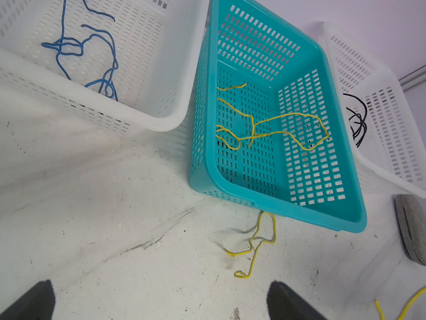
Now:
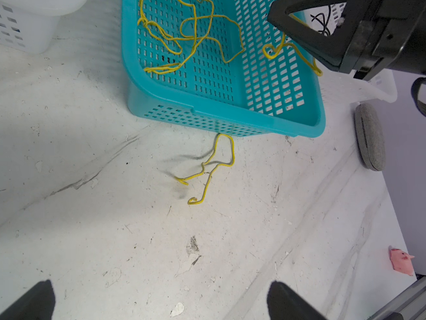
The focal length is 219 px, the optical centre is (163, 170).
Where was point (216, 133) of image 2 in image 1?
[260, 210]
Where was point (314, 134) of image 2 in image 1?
[357, 229]
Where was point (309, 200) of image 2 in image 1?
[350, 287]
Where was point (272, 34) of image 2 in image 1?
[314, 132]
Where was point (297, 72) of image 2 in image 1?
[338, 168]
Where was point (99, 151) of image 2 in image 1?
[164, 218]
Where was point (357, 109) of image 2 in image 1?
[398, 198]
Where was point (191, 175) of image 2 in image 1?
[238, 248]
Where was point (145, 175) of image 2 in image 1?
[198, 243]
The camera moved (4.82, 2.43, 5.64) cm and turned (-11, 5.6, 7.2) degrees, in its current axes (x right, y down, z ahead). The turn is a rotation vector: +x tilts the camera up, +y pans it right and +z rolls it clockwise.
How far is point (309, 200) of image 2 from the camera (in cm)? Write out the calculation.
Match in image 1: (350, 287)
Lens distortion: small, but non-square pixels can throw off triangulation
Estimated depth: about 39.7 cm
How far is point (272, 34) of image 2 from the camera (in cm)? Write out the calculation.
Match in image 1: (314, 132)
Lens distortion: small, but non-square pixels can throw off triangulation
Estimated depth: about 33.5 cm
